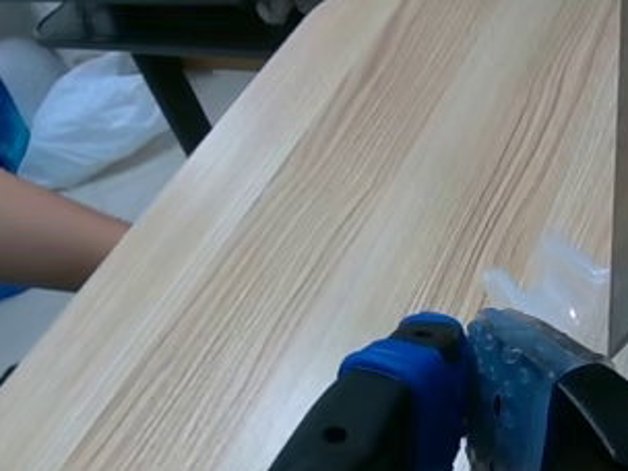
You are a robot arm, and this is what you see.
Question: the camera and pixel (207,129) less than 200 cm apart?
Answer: Yep

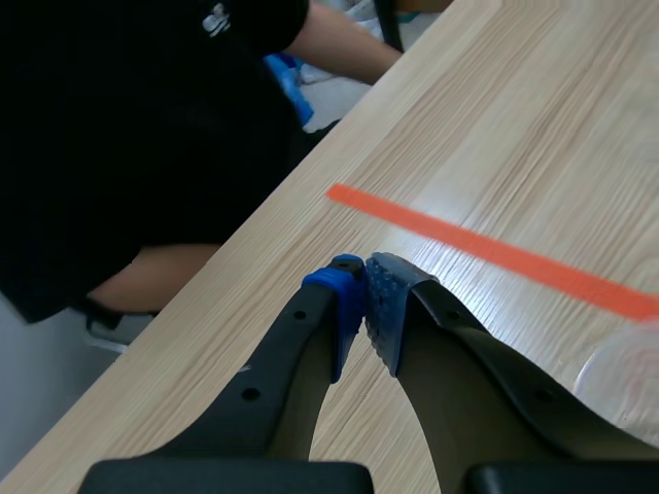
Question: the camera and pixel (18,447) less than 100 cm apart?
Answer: Yep

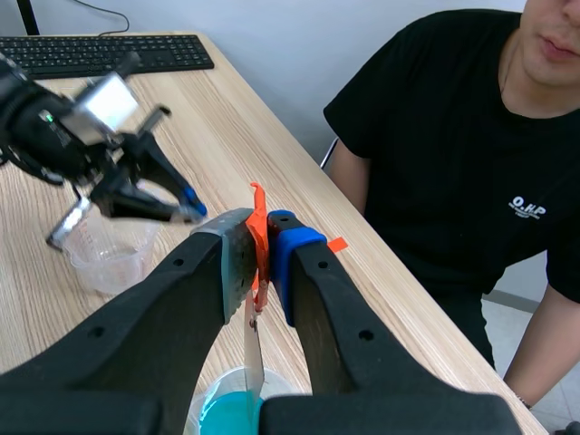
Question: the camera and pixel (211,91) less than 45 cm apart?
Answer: Nope

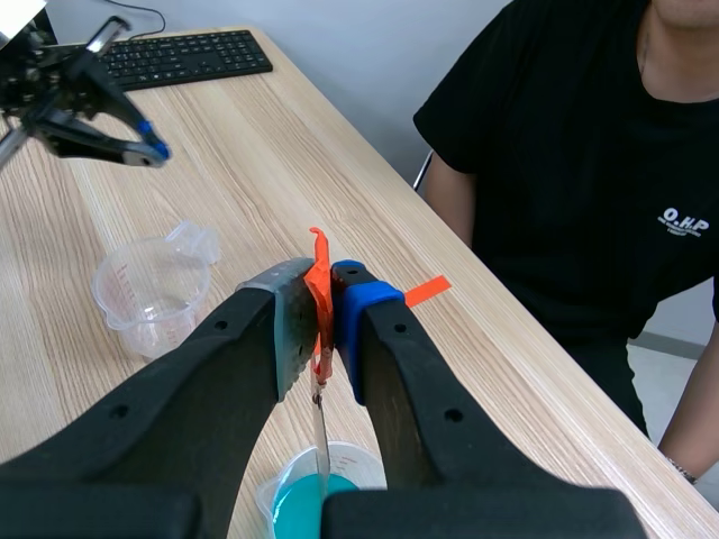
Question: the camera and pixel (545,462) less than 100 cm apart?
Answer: Yep

